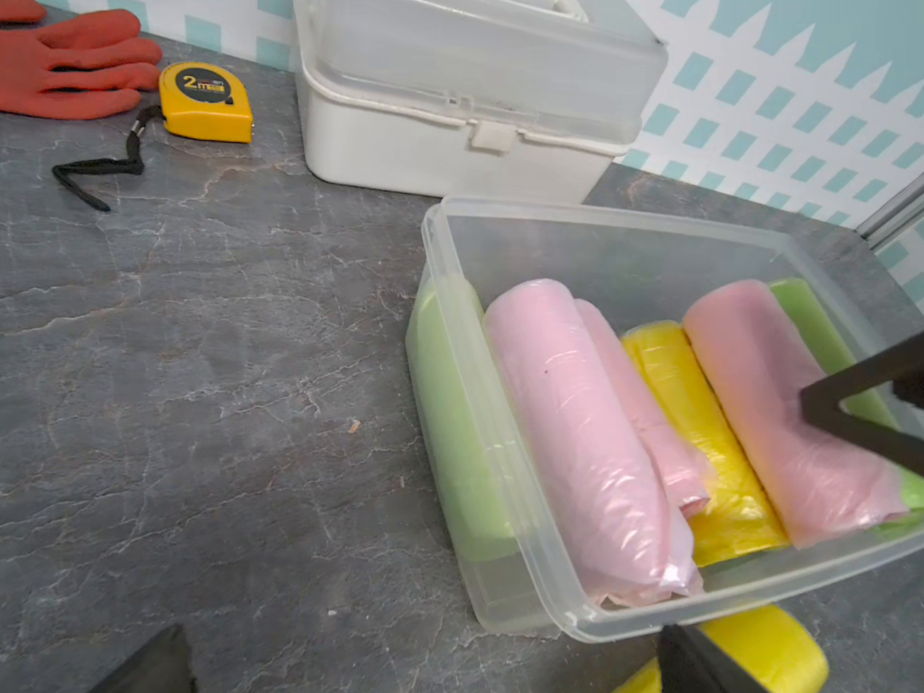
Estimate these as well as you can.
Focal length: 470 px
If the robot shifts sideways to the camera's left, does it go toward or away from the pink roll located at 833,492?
away from
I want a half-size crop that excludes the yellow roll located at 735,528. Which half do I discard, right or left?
right
